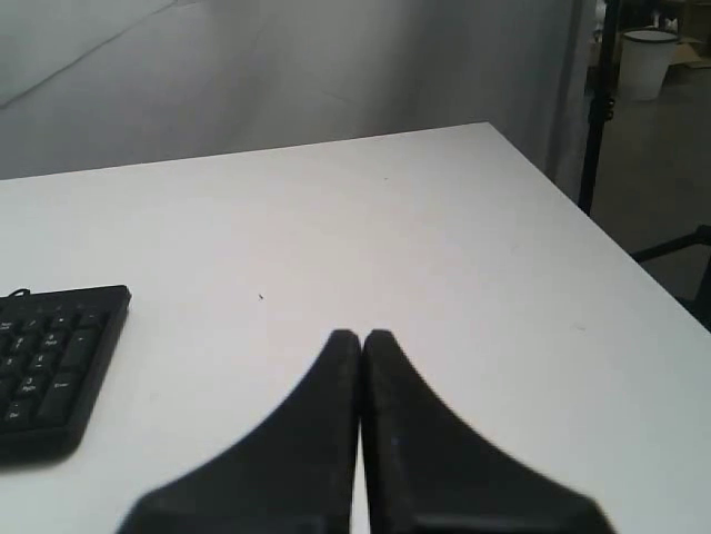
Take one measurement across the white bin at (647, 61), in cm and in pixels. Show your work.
True size ≈ 36.6 cm
Edges: (645, 100), (651, 28)
Size in pixels = sqrt((651 - 645)^2 + (100 - 28)^2) = 72 px
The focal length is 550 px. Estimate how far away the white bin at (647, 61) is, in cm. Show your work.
Distance = focal length * true size / size in pixels = 550 * 36.6 / 72 = 279.6 cm
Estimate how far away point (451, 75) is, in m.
0.798
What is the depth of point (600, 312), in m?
0.388
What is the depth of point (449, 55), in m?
0.783
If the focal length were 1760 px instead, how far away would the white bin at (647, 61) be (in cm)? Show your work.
Distance = focal length * true size / size in pixels = 1760 * 36.6 / 72 = 894.7 cm
